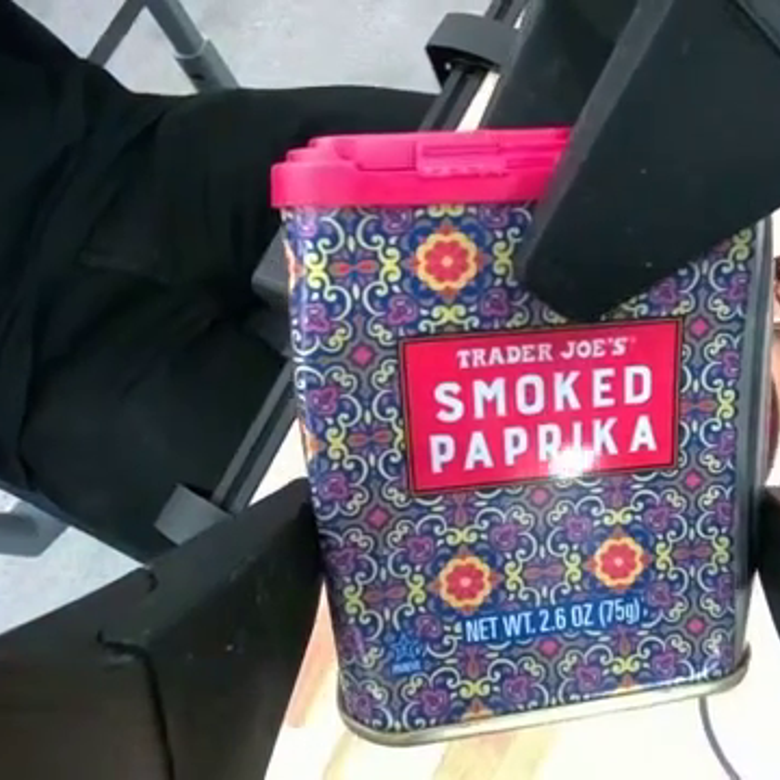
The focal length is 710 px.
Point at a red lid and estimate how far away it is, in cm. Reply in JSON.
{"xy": [486, 165], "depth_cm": 8.0}
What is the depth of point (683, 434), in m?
0.091
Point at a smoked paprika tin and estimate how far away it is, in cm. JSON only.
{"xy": [534, 445], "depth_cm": 8.9}
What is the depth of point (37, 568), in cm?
117.8
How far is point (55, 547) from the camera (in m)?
1.184
